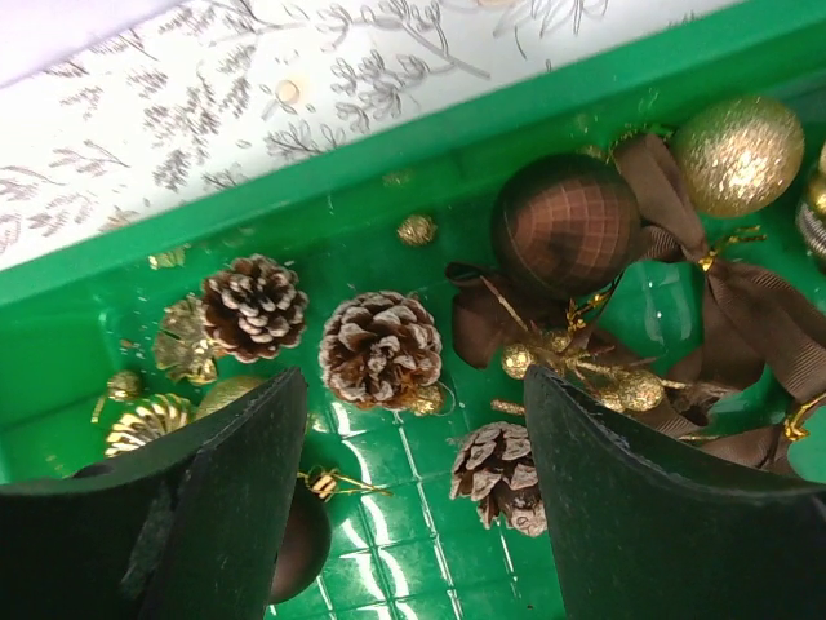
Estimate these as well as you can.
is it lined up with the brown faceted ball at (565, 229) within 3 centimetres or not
no

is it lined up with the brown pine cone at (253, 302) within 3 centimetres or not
no

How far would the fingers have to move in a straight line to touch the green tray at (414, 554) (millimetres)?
107 millimetres in a straight line.

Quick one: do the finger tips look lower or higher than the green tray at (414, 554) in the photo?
The finger tips are higher in the photo.

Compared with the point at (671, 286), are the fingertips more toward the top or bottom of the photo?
The fingertips are nearer the bottom of the photo than the point at (671, 286).

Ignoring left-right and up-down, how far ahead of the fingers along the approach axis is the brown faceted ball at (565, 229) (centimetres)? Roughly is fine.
Roughly 4 centimetres ahead of the tips.

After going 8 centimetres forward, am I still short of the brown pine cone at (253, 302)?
no

